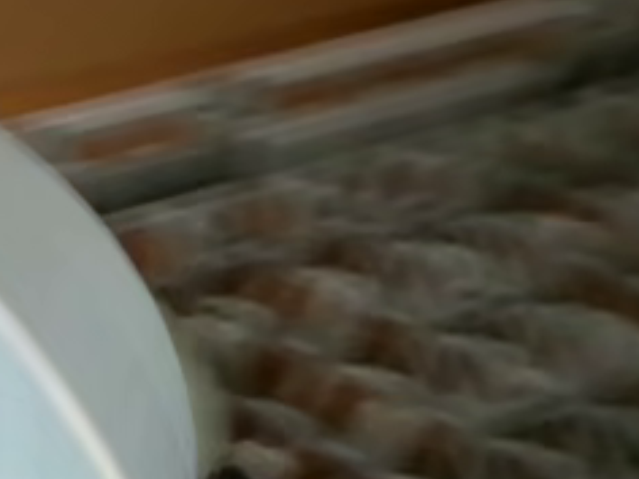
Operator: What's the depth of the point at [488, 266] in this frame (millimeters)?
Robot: I'd say 455 millimeters.
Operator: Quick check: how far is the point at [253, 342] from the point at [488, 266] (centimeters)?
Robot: Estimated: 12.5 centimeters.
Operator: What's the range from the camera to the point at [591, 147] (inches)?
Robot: The depth is 18.7 inches.
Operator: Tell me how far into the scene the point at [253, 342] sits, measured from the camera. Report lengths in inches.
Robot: Somewhere near 16.6 inches.
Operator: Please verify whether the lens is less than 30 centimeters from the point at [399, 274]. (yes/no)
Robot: no
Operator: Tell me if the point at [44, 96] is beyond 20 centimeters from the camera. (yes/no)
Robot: yes
